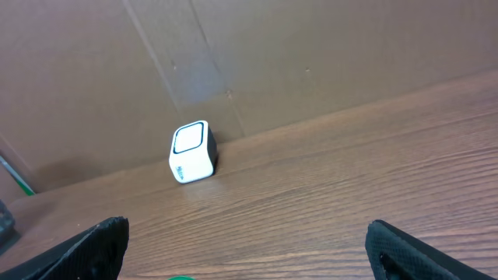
Input: The boxy white scanner, relative to the gripper: left side or right side?
Output: Left
Input: How far does the hand need to go straight ahead to be even with the boxy white scanner?
Output: 0.391 meters
